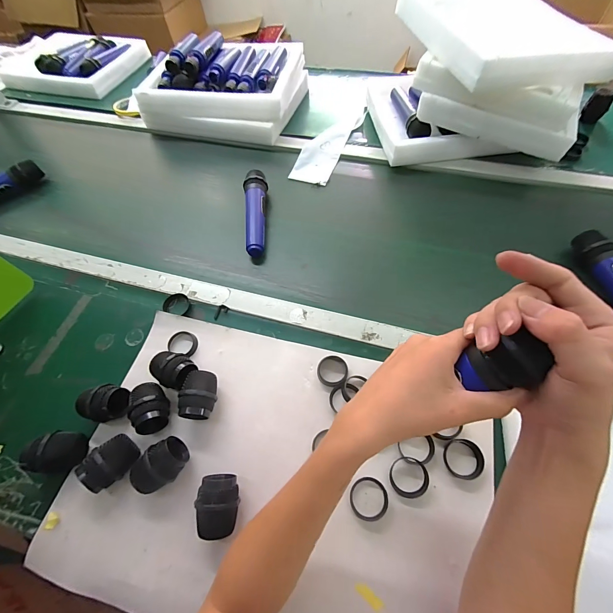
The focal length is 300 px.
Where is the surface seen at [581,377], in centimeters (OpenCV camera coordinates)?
(16.9, 4.4, 18.2)

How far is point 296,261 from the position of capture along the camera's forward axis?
555 millimetres

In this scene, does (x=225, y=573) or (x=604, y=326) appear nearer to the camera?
(x=604, y=326)

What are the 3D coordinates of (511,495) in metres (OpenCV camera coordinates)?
(0.169, 0.156, 0.244)

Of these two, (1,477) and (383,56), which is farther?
(383,56)

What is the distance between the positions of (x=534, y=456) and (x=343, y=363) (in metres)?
0.239

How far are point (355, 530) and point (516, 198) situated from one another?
0.643 metres

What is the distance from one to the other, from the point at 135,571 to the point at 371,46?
2.765m

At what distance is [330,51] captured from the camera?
2.192 m

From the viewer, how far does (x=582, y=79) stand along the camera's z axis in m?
0.527

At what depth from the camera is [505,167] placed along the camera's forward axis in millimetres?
642

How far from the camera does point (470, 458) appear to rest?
1.194 feet

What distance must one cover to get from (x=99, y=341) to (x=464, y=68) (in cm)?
75.6

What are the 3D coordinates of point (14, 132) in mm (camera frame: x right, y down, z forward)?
(-797, -473, 855)

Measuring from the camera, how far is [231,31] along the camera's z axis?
6.833ft

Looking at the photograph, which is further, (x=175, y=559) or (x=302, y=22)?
(x=302, y=22)

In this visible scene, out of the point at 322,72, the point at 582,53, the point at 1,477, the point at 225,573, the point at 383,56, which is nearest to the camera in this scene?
the point at 225,573

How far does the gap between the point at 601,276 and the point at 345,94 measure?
0.793 m

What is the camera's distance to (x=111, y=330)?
50.0 cm

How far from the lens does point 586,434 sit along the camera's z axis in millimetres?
199

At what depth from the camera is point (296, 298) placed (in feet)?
1.681

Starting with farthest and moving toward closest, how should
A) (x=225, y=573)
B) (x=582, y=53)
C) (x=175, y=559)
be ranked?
1. (x=582, y=53)
2. (x=175, y=559)
3. (x=225, y=573)

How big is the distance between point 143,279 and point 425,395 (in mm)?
512
